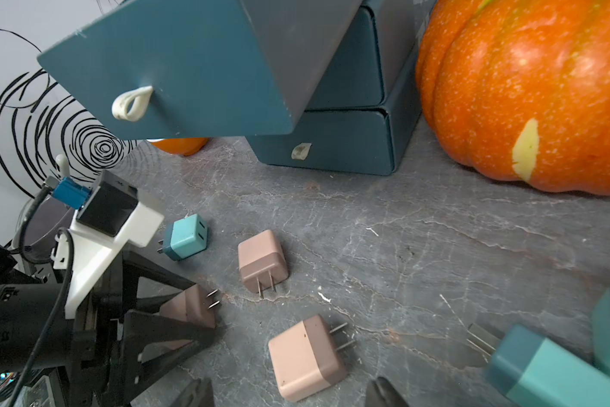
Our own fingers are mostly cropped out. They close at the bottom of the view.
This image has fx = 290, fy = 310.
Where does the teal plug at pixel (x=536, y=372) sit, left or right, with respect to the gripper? right
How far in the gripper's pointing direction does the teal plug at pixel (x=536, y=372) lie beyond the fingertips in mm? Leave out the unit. 33
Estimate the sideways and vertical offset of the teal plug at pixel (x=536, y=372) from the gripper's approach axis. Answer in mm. 118 right, then 32 down
